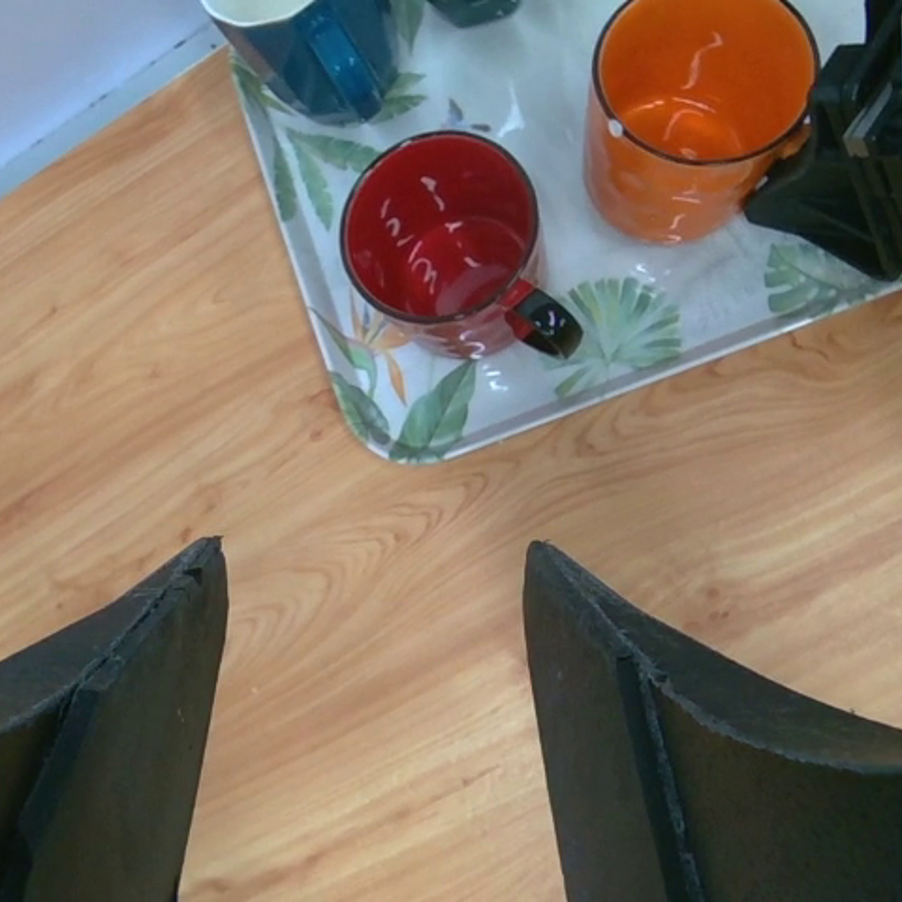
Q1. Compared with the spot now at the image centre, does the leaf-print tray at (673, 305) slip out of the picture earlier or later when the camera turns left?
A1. Earlier.

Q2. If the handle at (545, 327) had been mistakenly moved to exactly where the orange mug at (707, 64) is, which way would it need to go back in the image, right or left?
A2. Left.

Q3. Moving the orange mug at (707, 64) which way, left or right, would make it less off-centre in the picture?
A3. Left.

